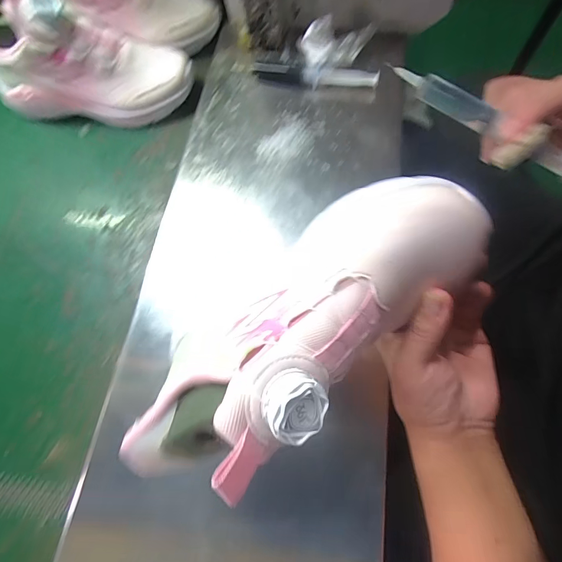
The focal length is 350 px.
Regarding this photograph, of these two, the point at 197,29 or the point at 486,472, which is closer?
the point at 486,472

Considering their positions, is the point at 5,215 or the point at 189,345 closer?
the point at 189,345

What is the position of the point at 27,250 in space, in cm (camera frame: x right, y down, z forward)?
(-27.0, -3.5, 40.6)

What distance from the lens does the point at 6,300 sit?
1.281ft

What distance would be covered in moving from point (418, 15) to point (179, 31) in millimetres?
289

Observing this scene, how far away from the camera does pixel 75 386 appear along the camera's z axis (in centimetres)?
35.7

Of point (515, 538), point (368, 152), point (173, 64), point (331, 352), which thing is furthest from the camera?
point (173, 64)

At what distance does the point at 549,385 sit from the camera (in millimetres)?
256

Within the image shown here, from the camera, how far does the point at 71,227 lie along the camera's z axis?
1.327 ft

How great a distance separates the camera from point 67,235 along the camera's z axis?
0.402 meters

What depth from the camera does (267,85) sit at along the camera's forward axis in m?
0.400

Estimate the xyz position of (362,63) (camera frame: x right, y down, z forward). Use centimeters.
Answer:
(9.9, -26.1, 39.6)

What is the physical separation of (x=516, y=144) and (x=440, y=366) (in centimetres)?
14.2

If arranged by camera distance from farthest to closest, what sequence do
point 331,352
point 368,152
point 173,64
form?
point 173,64
point 368,152
point 331,352

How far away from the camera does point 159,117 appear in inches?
16.92

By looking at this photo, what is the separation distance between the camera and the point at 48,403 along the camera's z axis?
357 mm

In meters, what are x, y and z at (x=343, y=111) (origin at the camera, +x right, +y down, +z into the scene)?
(0.073, -0.193, 0.382)

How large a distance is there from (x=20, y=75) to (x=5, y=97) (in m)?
0.043

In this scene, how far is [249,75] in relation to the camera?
1.311 feet

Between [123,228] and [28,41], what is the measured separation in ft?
0.664

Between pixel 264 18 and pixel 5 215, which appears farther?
pixel 5 215

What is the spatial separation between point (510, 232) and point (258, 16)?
1.248 ft

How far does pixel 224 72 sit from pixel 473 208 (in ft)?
1.143
